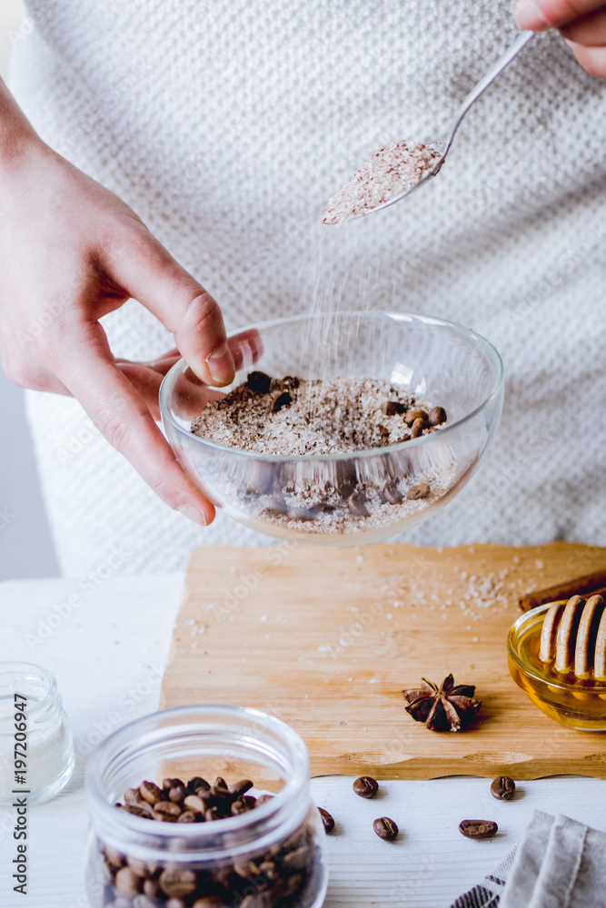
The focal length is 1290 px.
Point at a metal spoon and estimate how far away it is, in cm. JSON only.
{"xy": [456, 123], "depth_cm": 52.3}
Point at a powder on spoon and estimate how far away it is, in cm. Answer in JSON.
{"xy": [382, 180], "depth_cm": 52.7}
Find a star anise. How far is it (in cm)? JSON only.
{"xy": [442, 705], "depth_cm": 53.6}
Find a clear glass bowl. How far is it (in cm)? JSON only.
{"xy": [340, 476], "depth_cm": 48.6}
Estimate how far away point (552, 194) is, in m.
0.64
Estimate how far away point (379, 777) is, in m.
0.53
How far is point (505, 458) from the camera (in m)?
0.69
